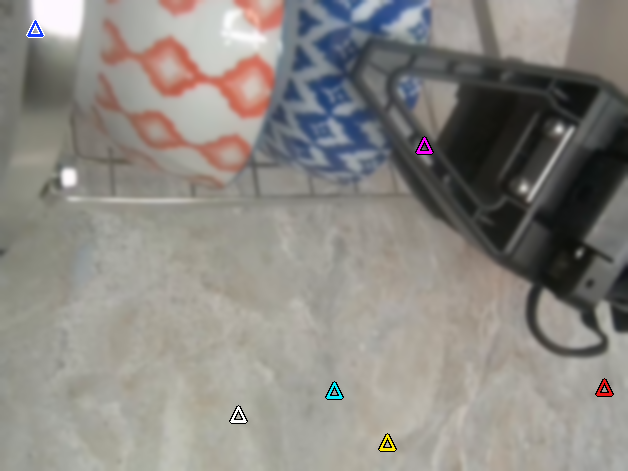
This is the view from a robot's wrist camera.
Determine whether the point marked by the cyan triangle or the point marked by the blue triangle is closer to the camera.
The point marked by the blue triangle
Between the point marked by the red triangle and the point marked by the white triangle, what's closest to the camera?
The point marked by the white triangle
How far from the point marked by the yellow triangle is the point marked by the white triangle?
Roughly 109 mm
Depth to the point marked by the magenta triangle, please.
Roughly 175 mm
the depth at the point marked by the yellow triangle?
Roughly 331 mm
